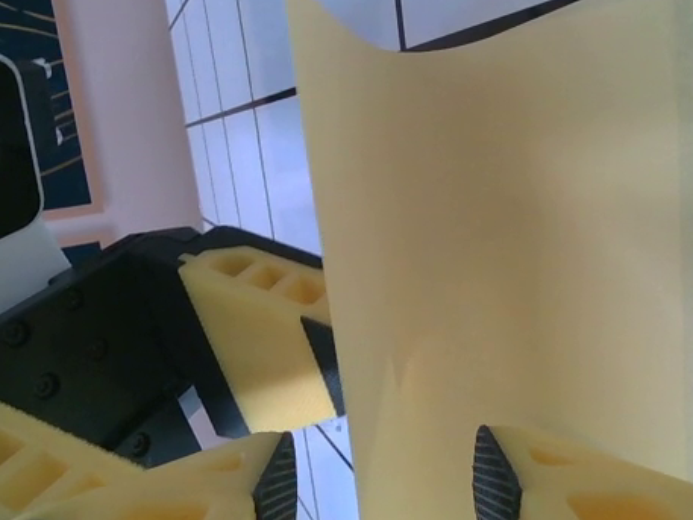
far object the spot at pixel <572, 335> vs the spot at pixel <272, 434>: the spot at pixel <572, 335>
depth at the spot at pixel <454, 108>: 0.165m
d(the spot at pixel <337, 364>, the paper near <540, 217>): 0.060m
